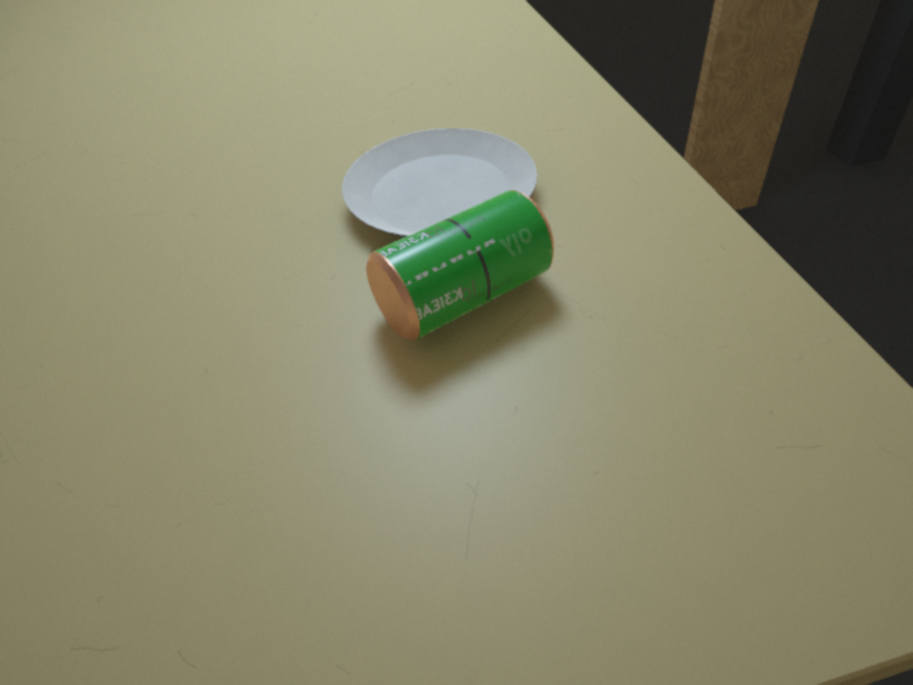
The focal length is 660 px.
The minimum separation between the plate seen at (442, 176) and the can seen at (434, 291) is 8 mm.
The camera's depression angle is 46 degrees.
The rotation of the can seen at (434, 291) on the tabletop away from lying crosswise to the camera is 34 degrees.
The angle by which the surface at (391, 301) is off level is 90 degrees.
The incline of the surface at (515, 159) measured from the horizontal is 34 degrees.
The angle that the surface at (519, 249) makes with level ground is 62 degrees.
